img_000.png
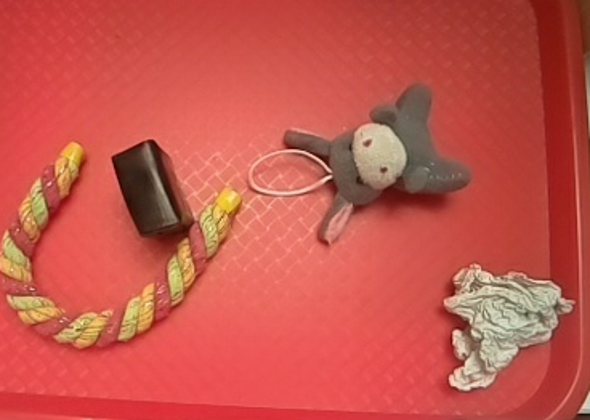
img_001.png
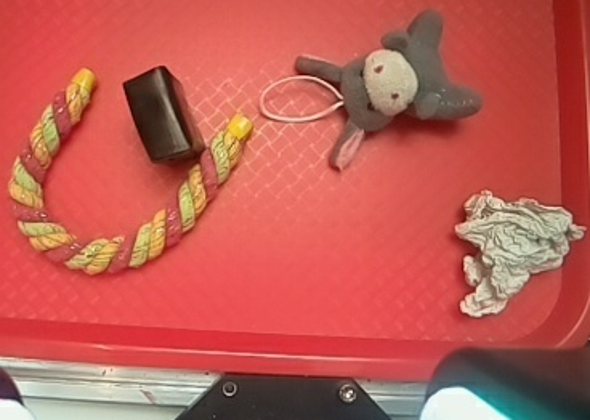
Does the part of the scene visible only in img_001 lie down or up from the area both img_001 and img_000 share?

down

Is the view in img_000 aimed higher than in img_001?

yes

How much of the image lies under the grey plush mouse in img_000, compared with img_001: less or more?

less

